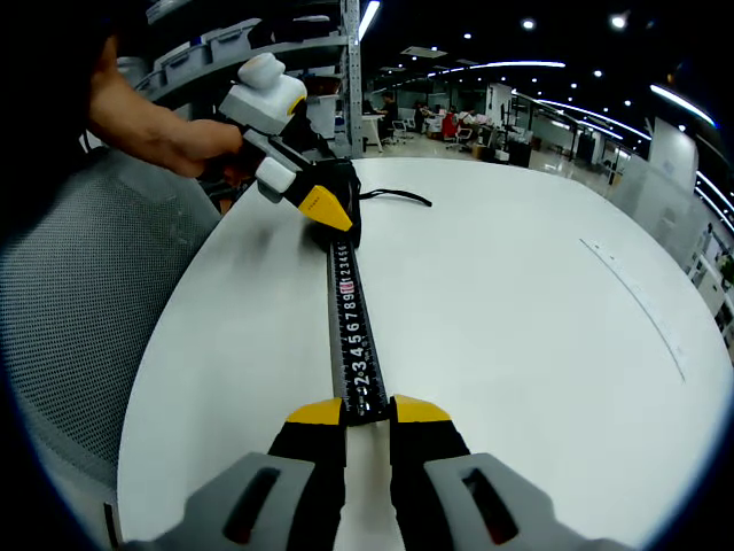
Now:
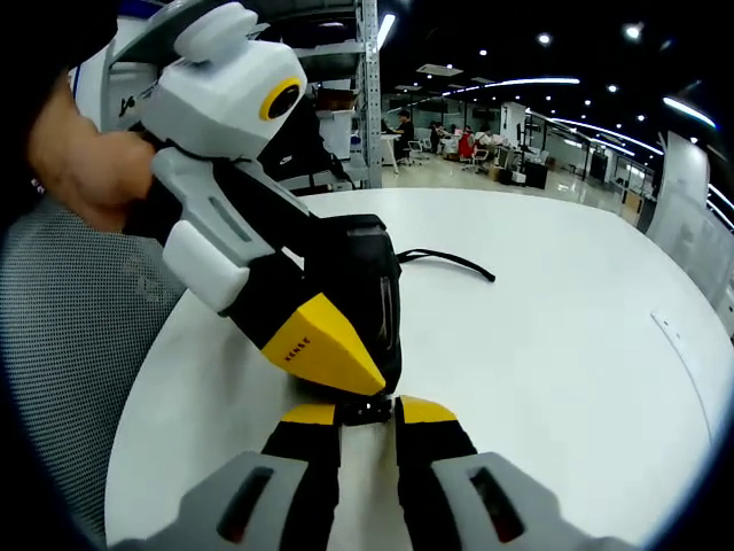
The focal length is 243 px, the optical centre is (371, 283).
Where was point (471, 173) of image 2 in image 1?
[455, 152]
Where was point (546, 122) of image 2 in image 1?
[532, 103]
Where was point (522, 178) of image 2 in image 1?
[505, 156]
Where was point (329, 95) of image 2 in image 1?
[315, 82]
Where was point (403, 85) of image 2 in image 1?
[387, 67]
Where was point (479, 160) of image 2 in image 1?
[463, 138]
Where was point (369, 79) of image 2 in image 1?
[352, 68]
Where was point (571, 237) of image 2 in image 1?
[513, 189]
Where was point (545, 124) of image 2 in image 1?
[531, 105]
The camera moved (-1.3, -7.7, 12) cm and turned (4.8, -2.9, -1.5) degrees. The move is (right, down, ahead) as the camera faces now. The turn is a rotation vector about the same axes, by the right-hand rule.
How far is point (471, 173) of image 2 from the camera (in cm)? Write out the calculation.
In image 1: (455, 152)
Lens distortion: too large to triangulate
Depth by eye: about 393.8 cm
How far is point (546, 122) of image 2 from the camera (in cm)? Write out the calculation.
In image 1: (532, 103)
Lens distortion: too large to triangulate
Depth by eye: about 371.1 cm
